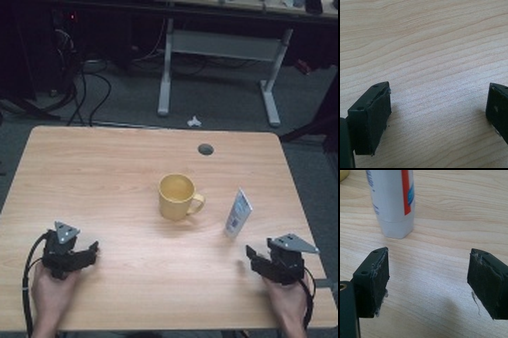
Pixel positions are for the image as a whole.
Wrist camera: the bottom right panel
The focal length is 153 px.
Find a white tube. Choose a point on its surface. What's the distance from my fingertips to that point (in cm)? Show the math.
Where the fingertips would meet: at (428, 262), depth ≈ 11.2 cm
White tube: at (392, 203), depth ≈ 11.9 cm
Ahead = object depth − fingertip depth = 11.9 − 11.2 = 0.7 cm
Right of the fingertips ≈ -2.7 cm
Down from the fingertips ≈ -4.6 cm
Distance = √(ahead² + right² + down²) = √(0.7² + (-2.7)² + (-4.6)²) = 5.4 cm
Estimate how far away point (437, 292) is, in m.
0.128
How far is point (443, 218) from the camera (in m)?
0.177
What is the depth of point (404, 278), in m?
0.135
